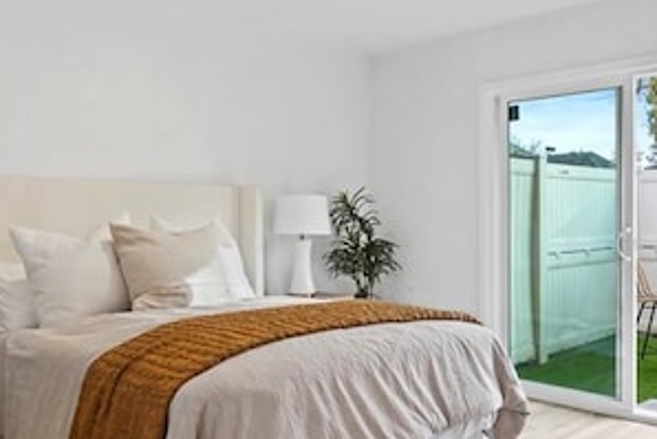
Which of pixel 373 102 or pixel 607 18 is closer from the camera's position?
pixel 607 18

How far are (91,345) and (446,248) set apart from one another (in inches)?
105

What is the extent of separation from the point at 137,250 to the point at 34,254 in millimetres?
432

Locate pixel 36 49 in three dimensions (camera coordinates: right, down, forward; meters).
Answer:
(-1.45, -0.86, 3.72)

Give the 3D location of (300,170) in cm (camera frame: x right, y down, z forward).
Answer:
(-17, -34, 488)

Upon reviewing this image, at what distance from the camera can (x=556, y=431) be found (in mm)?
3649

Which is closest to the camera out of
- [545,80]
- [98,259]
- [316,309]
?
[316,309]

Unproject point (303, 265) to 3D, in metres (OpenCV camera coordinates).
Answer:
(-0.14, 0.29, 4.57)

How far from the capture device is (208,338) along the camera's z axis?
95.1 inches

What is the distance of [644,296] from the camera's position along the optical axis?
4.80 meters

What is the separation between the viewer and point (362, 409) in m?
2.31

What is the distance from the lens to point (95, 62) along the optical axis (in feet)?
12.9

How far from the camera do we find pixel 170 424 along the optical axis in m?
2.06

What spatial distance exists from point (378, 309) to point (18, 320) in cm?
160

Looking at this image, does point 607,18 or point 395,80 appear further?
point 395,80

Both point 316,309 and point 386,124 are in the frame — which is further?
point 386,124

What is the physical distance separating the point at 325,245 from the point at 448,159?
1.09m

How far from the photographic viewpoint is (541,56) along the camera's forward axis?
163 inches

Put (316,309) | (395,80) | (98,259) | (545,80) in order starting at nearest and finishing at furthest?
1. (316,309)
2. (98,259)
3. (545,80)
4. (395,80)

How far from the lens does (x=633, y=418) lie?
12.3 feet

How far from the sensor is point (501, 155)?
4481 millimetres

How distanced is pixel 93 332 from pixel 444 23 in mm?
2794

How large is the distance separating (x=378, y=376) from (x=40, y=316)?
5.52 ft
